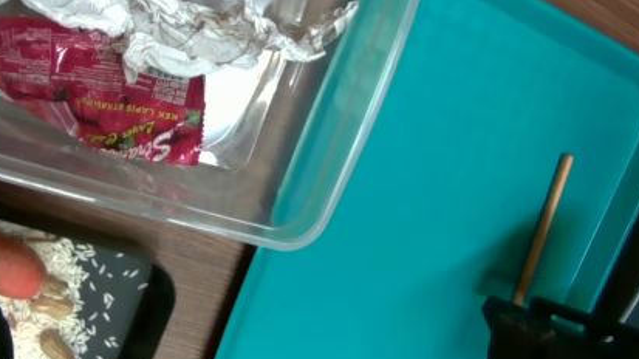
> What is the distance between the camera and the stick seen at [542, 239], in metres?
0.434 metres from the camera.
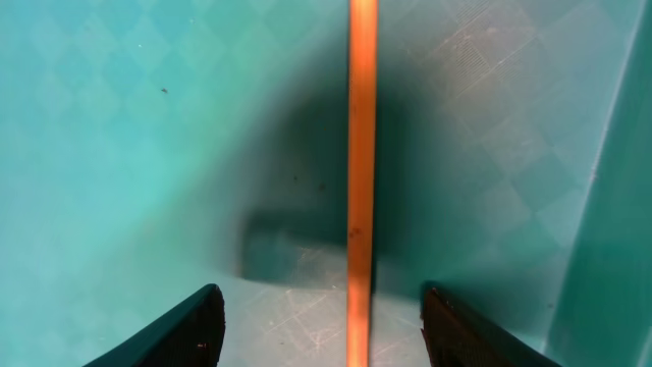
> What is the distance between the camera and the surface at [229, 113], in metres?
0.098 metres from the camera.
